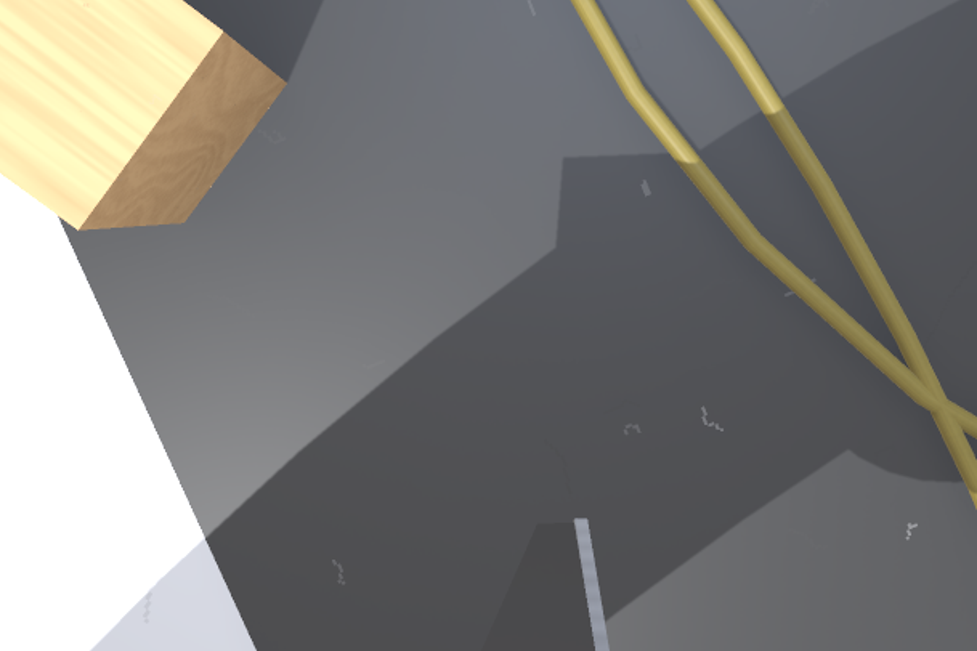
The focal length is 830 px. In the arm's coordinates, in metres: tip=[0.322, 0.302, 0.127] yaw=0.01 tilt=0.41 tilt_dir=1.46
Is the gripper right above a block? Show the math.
Block: pixel (87, 68)
Going straight down, the gripper lands at: (769, 448)
Offset right in the picture ~ -0.100 m
Offset up in the picture ~ 0.062 m
Picture right, in the arm's axes = (cos(yaw), sin(yaw)) = (cos(0.01), sin(0.01)) = (1.000, 0.010)
Picture up, in the arm's axes = (-sin(yaw), cos(yaw)) = (-0.010, 1.000)
Move = offset right * picture right + offset up * picture up = -0.100 * (1.000, 0.010) + 0.062 * (-0.010, 1.000) = (-0.101, 0.061) m
Goal = tip + move = (0.322, 0.302) + (-0.101, 0.061) = (0.221, 0.363) m
Length of the move = sqrt((-0.101)**2 + 0.061**2) = 0.118 m
Lined up (within 0.02 m)? 0.118 >= 0.02, so no
